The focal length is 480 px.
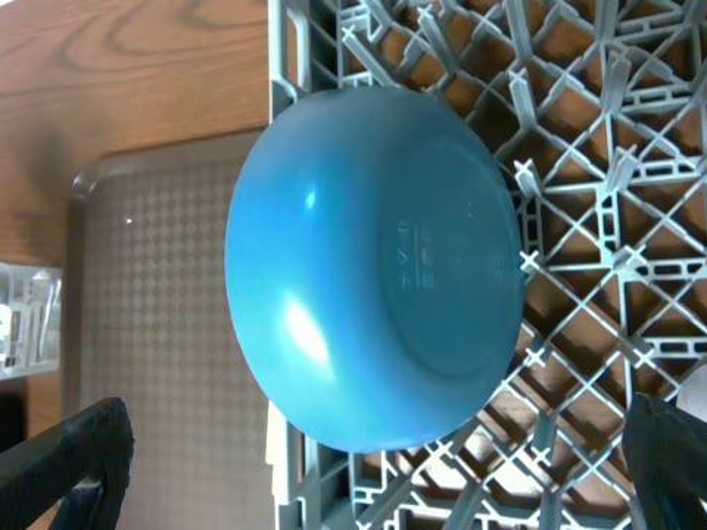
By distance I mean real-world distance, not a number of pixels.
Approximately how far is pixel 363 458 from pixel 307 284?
24.7 cm

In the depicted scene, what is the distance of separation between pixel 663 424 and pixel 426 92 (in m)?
0.33

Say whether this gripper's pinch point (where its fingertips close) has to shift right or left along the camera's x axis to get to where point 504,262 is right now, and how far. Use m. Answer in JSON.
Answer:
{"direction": "right", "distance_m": 0.081}

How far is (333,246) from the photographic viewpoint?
18.9 centimetres

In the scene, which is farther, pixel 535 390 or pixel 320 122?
pixel 535 390

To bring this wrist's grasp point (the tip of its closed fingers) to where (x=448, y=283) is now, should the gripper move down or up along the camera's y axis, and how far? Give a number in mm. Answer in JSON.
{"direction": "up", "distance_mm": 26}

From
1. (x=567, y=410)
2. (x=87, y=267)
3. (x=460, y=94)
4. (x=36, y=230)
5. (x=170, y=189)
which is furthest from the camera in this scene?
(x=36, y=230)

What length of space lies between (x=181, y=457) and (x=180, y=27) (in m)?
0.43

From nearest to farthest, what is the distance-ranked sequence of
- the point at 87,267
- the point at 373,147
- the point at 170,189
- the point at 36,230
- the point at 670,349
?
the point at 373,147, the point at 670,349, the point at 170,189, the point at 87,267, the point at 36,230

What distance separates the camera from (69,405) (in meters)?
0.54

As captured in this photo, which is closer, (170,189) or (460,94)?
(460,94)

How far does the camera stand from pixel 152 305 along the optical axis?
0.49 m

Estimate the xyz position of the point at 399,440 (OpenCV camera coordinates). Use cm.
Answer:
(2.2, 8.0, 21.8)

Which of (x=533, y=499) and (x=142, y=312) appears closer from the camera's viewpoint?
(x=533, y=499)

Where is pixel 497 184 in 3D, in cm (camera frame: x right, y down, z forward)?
(8.3, -4.6, 27.1)

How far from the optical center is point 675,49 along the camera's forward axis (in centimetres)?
30.4

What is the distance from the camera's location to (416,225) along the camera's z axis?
0.22m

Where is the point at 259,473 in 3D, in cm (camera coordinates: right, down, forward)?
(-8.2, 18.6, 43.1)

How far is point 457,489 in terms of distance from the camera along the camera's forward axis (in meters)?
0.35

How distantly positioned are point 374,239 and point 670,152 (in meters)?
0.23

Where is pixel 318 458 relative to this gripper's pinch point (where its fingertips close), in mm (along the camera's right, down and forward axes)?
(-30, 106, 254)

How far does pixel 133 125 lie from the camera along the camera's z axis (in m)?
0.53

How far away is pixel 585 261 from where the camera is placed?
32.1 centimetres

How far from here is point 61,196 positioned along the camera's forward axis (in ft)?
1.86

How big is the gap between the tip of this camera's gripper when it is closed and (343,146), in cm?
13.8

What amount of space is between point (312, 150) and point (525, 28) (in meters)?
0.19

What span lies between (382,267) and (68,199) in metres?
0.49
